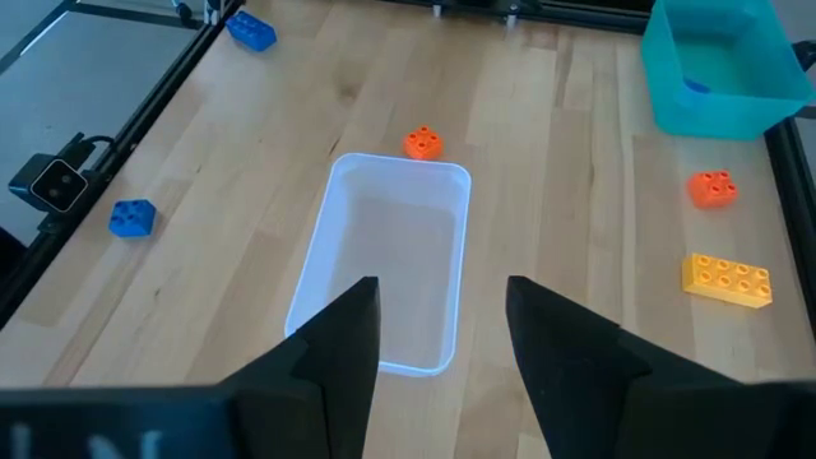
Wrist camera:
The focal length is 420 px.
### Measure the sideways offset of the yellow brick at (729, 281) from the jaws. I need it in millimetres.
277 mm right.

### What's the remaining forward stroke to the yellow brick at (729, 281)? I need it in millimetres.
Around 235 mm.

